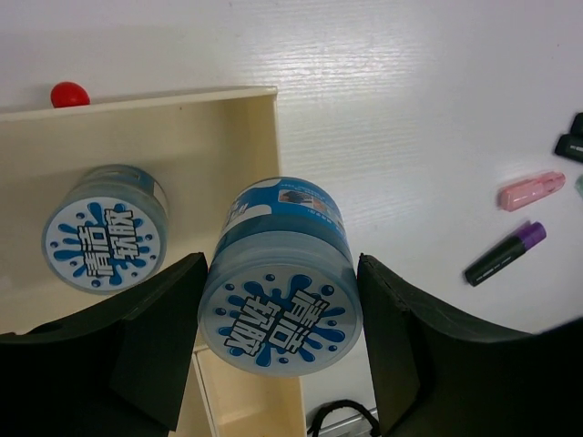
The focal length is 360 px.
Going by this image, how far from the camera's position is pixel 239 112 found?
267mm

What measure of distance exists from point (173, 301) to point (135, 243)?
109 mm

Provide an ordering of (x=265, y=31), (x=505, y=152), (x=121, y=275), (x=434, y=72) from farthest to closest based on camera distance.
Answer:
1. (x=505, y=152)
2. (x=434, y=72)
3. (x=265, y=31)
4. (x=121, y=275)

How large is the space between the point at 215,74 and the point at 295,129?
2.91 inches

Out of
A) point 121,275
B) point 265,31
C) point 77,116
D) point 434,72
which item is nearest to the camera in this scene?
point 121,275

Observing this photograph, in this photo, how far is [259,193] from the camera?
0.526 ft

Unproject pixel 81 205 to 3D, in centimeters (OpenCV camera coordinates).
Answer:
(-11.4, -0.7, 18.9)

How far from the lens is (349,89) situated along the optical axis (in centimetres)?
29.1

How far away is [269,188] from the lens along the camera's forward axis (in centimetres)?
16.3

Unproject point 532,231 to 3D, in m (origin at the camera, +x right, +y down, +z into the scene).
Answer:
(0.274, 0.015, 0.408)

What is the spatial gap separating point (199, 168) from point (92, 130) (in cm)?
7.6

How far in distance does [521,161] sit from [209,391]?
0.381m

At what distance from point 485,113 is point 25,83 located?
375 millimetres

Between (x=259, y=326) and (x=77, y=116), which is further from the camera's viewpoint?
(x=77, y=116)

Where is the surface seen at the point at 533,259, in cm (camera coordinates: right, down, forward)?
(30.1, 5.2, 44.6)

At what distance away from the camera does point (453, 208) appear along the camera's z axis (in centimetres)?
37.3

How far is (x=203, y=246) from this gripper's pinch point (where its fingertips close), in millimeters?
161

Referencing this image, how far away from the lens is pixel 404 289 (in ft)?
0.335

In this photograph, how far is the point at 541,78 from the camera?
1.154 feet

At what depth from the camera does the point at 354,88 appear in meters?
0.293

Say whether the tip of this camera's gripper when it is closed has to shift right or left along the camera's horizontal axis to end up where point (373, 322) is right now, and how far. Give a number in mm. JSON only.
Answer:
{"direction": "right", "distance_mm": 33}

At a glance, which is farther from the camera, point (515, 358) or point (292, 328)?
point (292, 328)

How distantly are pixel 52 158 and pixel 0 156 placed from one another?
0.094ft

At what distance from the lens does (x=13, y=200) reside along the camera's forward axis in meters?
0.239

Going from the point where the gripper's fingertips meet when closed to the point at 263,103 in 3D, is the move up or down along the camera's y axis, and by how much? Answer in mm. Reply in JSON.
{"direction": "up", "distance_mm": 90}

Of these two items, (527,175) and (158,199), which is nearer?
(158,199)

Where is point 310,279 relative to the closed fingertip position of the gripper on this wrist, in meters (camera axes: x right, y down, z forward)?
(0.012, 0.002, -0.027)
